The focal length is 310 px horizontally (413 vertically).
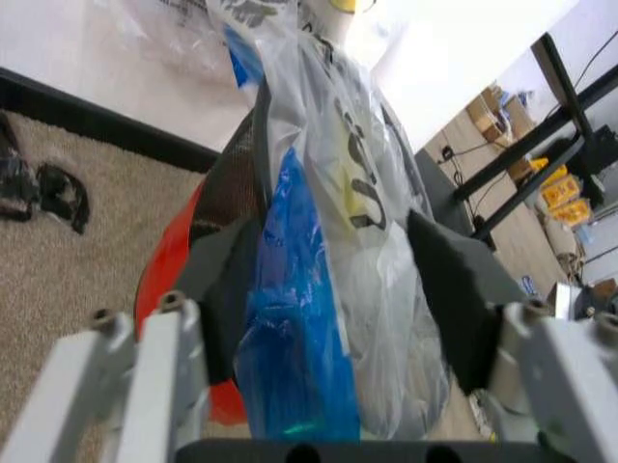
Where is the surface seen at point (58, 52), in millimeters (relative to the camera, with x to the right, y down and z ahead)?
(-307, -166, 383)

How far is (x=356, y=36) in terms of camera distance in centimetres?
34.2

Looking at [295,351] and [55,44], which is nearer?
[295,351]

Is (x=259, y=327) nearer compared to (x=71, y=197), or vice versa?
(x=259, y=327)

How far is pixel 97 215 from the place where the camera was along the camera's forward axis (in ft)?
1.45

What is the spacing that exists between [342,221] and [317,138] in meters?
0.04

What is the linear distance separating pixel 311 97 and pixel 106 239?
0.39 meters

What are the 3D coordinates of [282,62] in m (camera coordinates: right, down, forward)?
(-0.014, -0.071, 0.174)

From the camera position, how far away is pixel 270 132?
15.9 centimetres

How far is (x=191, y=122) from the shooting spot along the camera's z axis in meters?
0.51

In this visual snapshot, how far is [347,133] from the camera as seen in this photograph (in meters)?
0.20

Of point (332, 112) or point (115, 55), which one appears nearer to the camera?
point (332, 112)

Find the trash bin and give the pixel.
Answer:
(237, 184)

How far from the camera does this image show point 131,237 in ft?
1.53

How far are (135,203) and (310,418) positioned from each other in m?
0.46

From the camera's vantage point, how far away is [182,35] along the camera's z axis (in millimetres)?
358

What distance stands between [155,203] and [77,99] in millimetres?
149

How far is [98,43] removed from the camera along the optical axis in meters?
0.39
